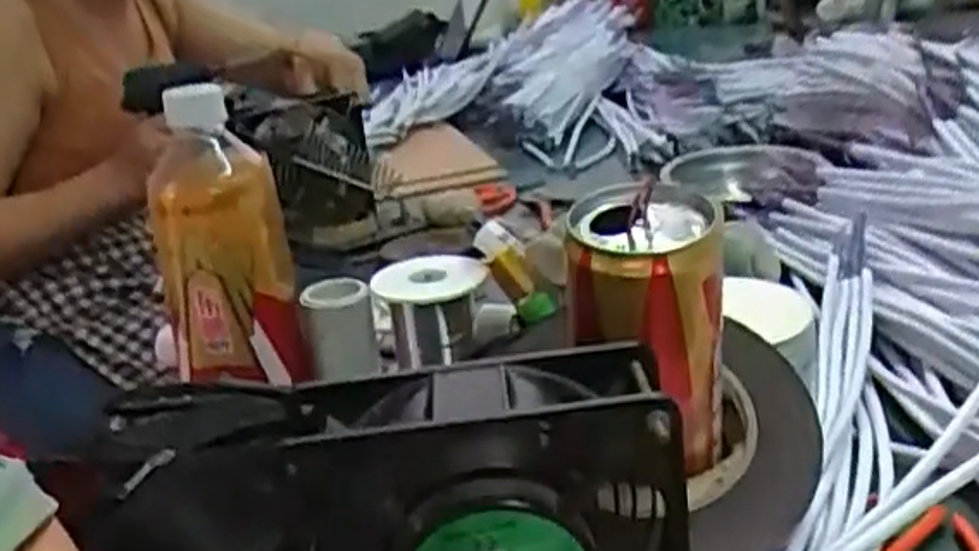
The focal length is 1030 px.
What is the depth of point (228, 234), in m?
0.518
